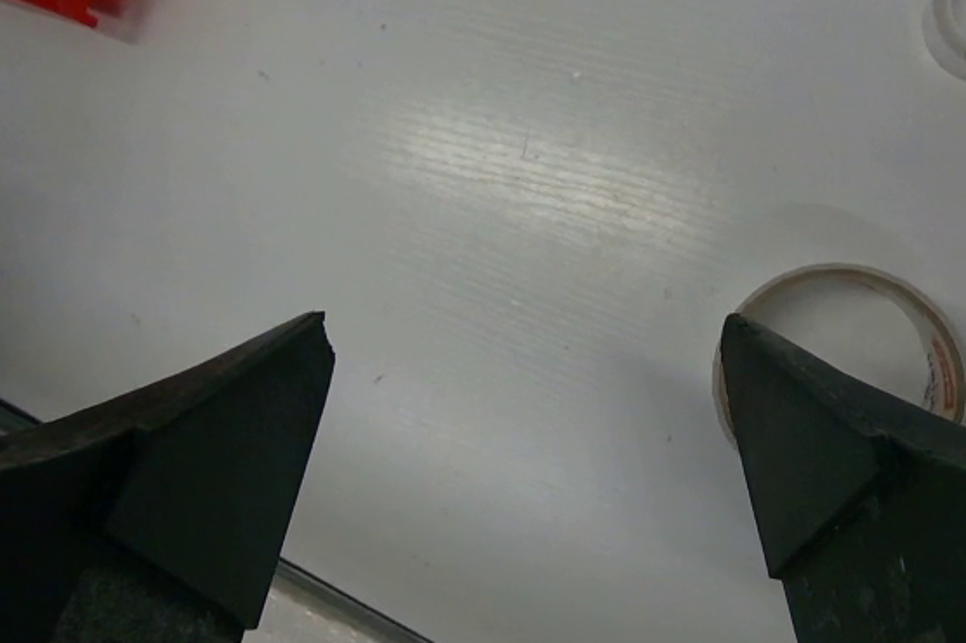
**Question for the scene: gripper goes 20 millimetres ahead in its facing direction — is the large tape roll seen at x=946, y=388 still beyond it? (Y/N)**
Y

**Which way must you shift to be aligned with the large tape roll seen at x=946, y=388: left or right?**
For the large tape roll seen at x=946, y=388, it's right.

